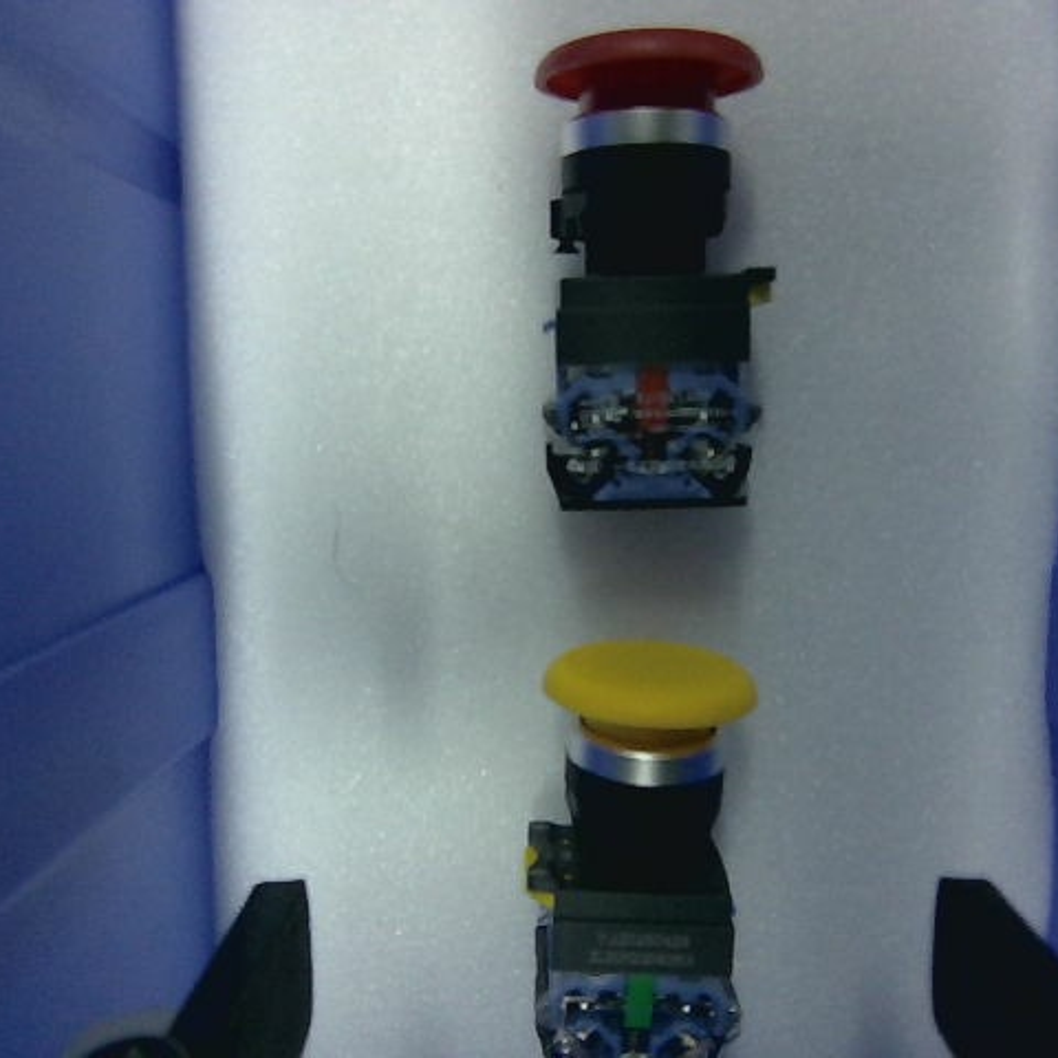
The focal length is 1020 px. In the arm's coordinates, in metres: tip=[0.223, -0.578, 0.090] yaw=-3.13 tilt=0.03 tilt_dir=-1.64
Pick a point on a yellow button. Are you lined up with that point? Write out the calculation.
Yellow button: at (651, 684)
Where the gripper would land: (621, 836)
Offset right in the image ≈ 0.006 m
Offset up in the image ≈ 0.027 m
Image right, in the arm's axes = (cos(yaw), sin(yaw)) = (cos(-3.13), sin(-3.13)) = (-1.000, -0.012)
Image up, in the arm's axes = (-sin(yaw), cos(yaw)) = (0.012, -1.000)
Move = offset right · image right + offset up · image up = 0.006 · (-1.000, -0.012) + 0.027 · (0.012, -1.000) = (-0.006, -0.027) m
Target = tip + move = (0.223, -0.578) + (-0.006, -0.027) = (0.217, -0.605) m
Length of the move = √((-0.006)² + (-0.027)²) = 0.028 m
Lined up (within 0.02 m)? 0.028 ≥ 0.02, so no
